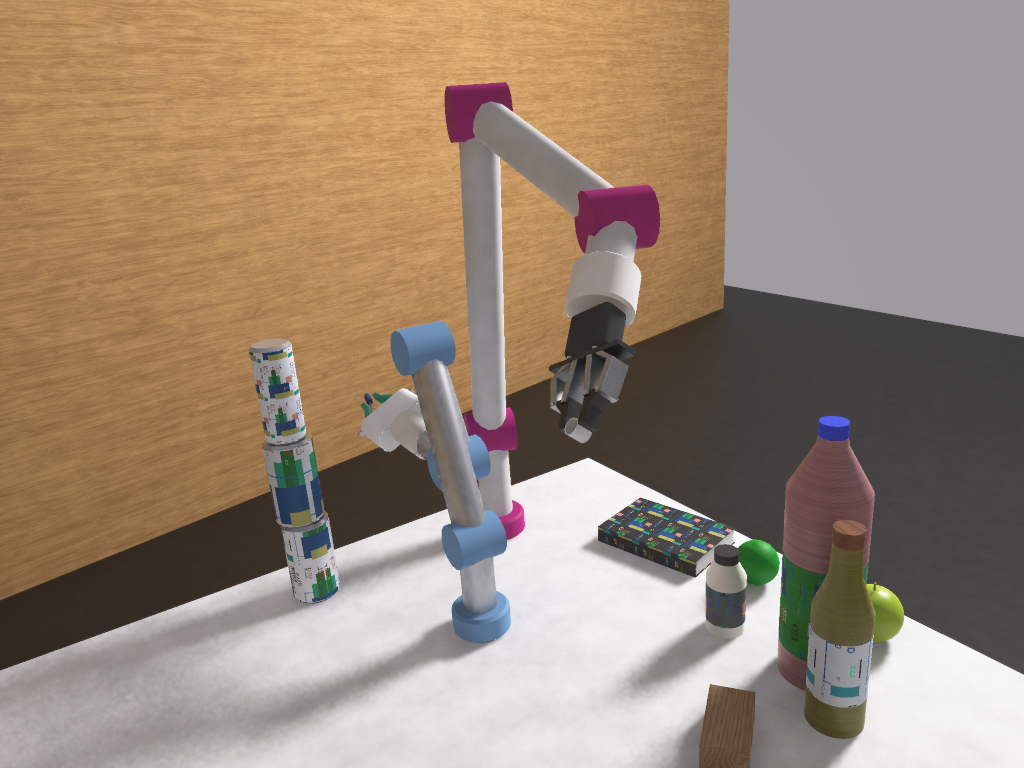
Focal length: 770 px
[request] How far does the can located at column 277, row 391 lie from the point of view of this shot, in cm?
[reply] Roughly 99.0 cm.
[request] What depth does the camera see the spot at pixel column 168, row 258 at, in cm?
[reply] Roughly 300.6 cm.
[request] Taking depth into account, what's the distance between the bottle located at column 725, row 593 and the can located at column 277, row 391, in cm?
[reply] Roughly 61.4 cm.
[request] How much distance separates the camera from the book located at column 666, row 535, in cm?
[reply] Roughly 115.4 cm.
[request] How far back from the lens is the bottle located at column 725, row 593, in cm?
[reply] Roughly 94.2 cm.
